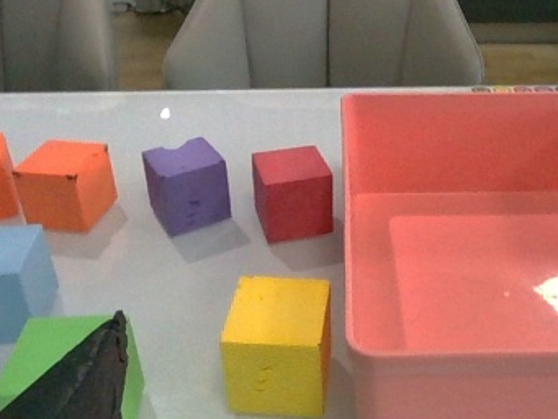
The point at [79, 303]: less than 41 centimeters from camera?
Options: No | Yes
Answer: No
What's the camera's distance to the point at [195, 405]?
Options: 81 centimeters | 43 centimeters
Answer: 43 centimeters
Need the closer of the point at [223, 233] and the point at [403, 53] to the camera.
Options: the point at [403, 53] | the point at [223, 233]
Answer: the point at [223, 233]
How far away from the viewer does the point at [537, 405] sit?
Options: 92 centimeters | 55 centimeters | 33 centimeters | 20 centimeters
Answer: 33 centimeters
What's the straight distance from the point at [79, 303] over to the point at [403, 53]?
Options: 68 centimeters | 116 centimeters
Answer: 68 centimeters
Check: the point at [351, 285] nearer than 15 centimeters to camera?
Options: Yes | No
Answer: No
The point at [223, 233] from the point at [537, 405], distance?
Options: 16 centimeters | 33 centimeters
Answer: 33 centimeters
